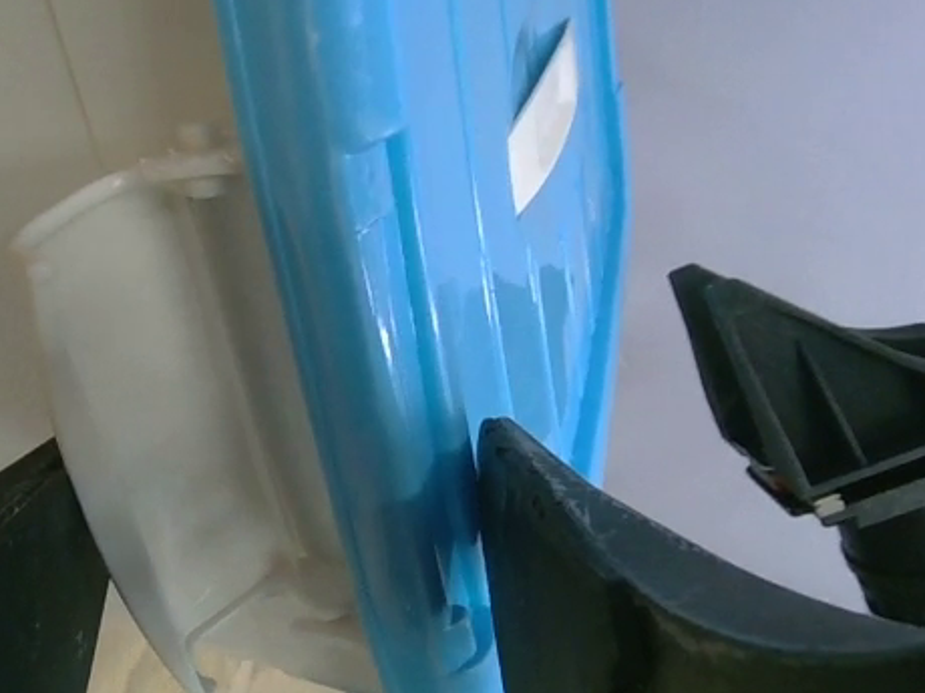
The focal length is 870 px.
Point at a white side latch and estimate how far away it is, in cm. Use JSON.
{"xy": [141, 406], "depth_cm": 11.8}
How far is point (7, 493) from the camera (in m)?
0.104
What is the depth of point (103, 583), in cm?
13.3
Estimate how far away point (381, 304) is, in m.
0.113
